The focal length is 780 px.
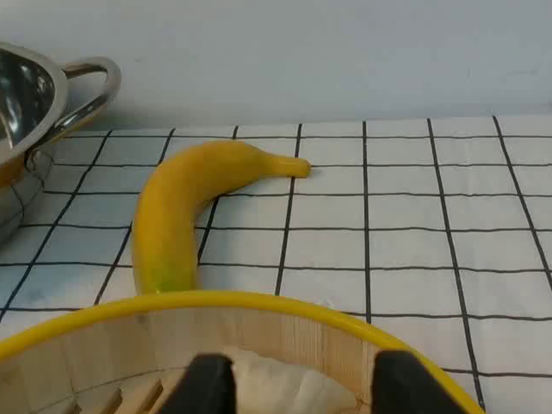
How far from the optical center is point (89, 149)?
56.9 cm

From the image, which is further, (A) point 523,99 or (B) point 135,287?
(A) point 523,99

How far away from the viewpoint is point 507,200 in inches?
18.79

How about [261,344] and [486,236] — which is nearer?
[261,344]

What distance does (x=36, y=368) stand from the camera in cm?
31.0

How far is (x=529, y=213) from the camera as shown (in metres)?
0.46

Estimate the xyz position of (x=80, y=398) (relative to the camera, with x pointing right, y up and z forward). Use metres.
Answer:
(-0.081, -0.080, 0.326)

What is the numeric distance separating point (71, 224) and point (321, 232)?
0.15 meters

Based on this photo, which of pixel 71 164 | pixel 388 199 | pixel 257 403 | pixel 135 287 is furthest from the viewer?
pixel 71 164

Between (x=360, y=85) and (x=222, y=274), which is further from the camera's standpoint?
(x=360, y=85)

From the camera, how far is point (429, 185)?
0.50m

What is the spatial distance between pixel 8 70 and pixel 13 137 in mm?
45

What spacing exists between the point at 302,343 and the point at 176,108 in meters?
0.32

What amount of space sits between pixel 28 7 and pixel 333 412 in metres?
0.39

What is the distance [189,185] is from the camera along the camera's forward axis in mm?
457

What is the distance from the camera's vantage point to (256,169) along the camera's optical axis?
503mm

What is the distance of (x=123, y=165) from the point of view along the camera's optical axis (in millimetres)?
545

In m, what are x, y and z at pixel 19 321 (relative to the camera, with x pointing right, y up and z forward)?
(-0.134, -0.060, 0.408)

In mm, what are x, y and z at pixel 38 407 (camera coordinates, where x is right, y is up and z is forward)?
(-96, -81, 316)

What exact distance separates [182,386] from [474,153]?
0.46 meters

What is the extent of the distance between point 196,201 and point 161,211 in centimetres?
4.3

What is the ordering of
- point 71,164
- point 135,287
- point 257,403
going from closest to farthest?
point 257,403, point 135,287, point 71,164

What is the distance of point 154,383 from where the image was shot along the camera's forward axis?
0.33 meters
